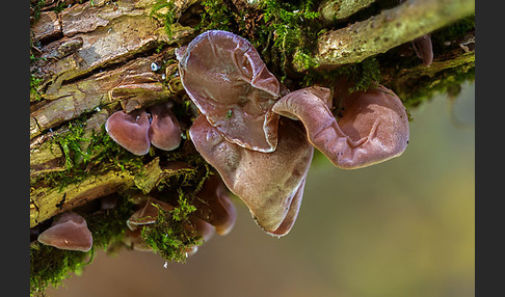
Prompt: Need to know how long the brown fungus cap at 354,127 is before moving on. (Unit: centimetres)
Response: 4.0 cm.

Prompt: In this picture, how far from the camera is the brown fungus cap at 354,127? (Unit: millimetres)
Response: 193 mm.

